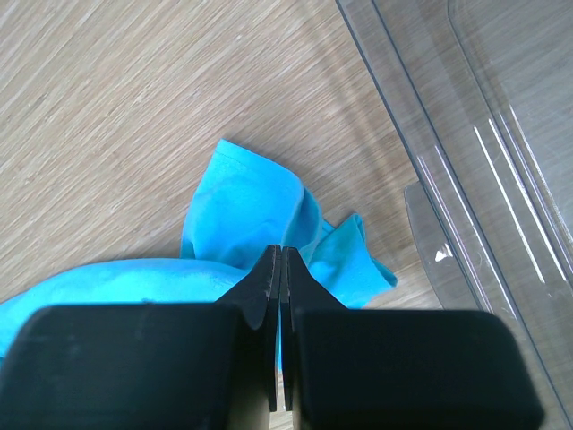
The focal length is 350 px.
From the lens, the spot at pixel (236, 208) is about 26.3 cm away.
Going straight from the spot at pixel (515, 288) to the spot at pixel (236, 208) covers 19.8 cm.
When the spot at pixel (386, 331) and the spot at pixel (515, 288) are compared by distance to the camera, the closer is the spot at pixel (386, 331).
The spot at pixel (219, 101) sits 27.6 cm from the camera.
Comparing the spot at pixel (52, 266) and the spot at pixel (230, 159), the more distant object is the spot at pixel (52, 266).
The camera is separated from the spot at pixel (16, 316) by 36.9 cm.
